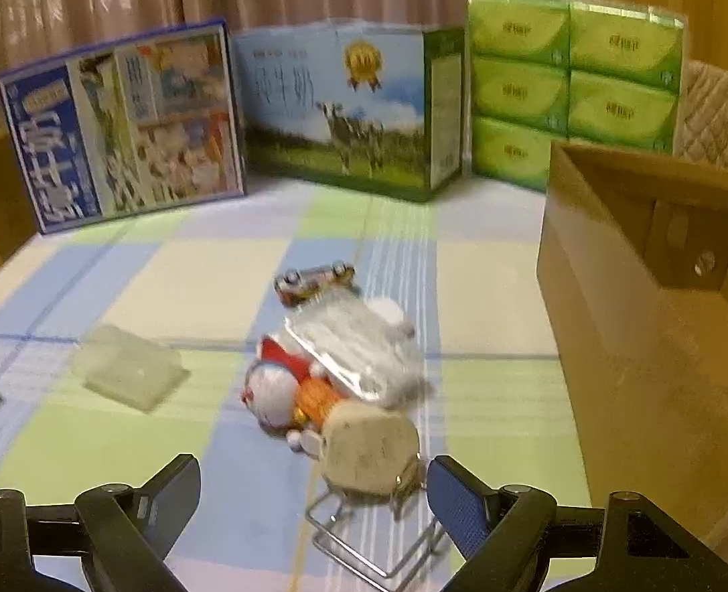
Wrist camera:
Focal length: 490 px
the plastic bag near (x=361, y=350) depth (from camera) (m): 0.31
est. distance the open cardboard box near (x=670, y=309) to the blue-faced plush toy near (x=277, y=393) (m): 0.21
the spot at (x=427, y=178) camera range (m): 0.56
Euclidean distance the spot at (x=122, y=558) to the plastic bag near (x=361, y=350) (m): 0.25
